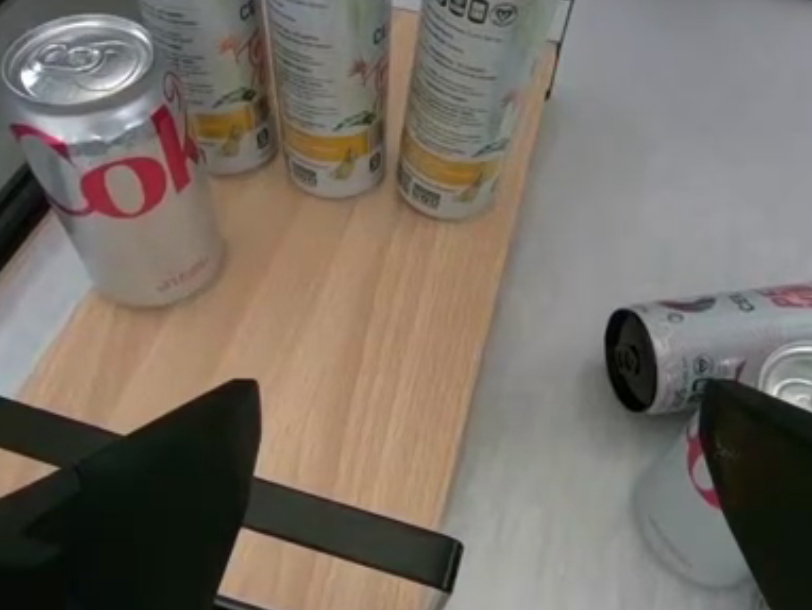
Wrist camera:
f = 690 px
Operator: Approach-axis distance from fingertips to the Diet Coke can at (x=122, y=154), please.
Robot: 16.1cm
Operator: Aligning with the Diet Coke can at (x=122, y=154). Lateral correction? Vertical correction?
Robot: 11.9cm to the left / 1.5cm up
